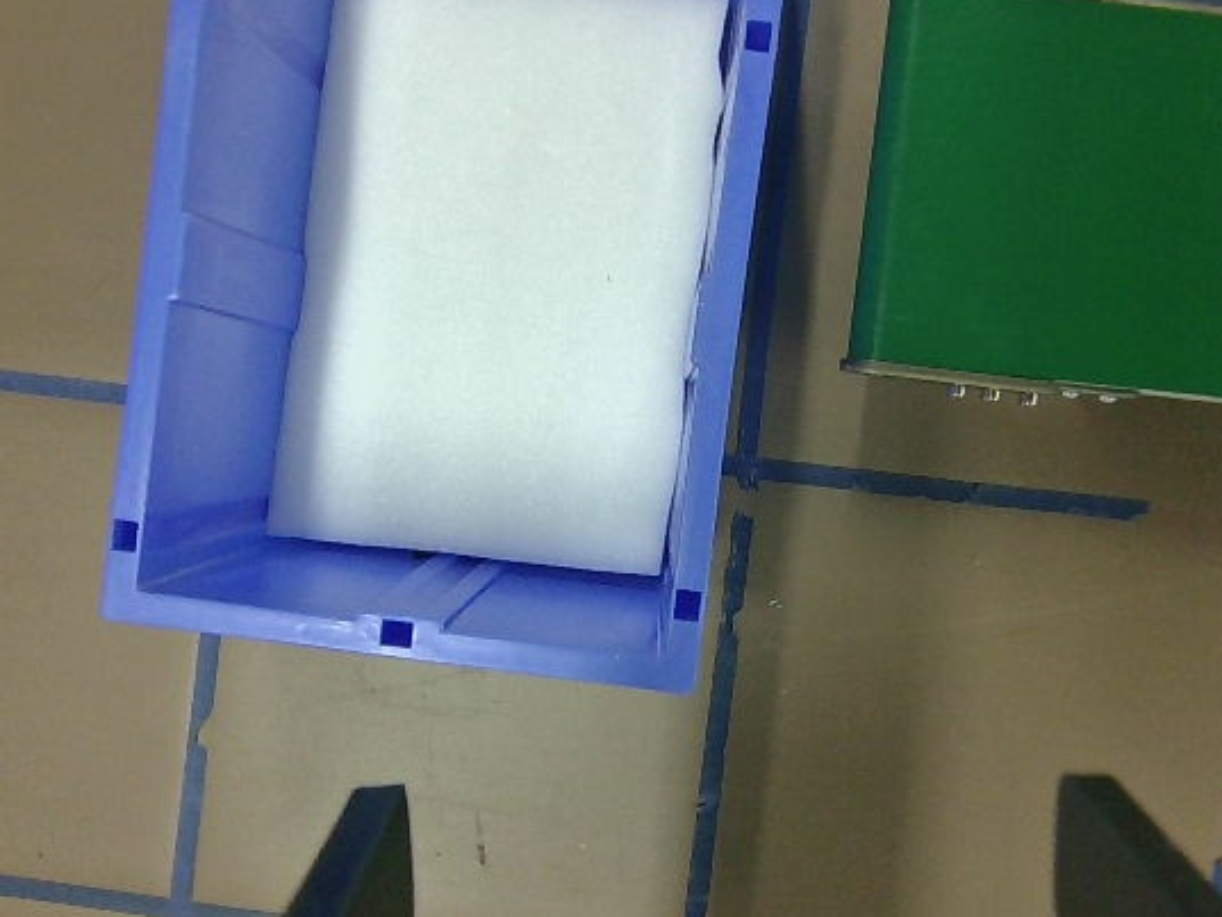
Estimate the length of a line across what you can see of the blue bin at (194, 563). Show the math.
Physical size ≈ 20.0 cm
Edge pixels: (149, 219), (743, 287)
Apparent size = sqrt((743 - 149)^2 + (287 - 219)^2) = 598 px
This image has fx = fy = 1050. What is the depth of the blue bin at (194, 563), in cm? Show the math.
Depth = focal length * physical size / apparent size = 1050 * 20.0 / 598 = 35.1 cm
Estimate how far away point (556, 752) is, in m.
0.488
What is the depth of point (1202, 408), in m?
0.477
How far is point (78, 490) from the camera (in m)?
0.494
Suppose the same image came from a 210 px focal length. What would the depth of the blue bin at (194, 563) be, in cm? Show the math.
Depth = focal length * physical size / apparent size = 210 * 20.0 / 598 = 7.0 cm
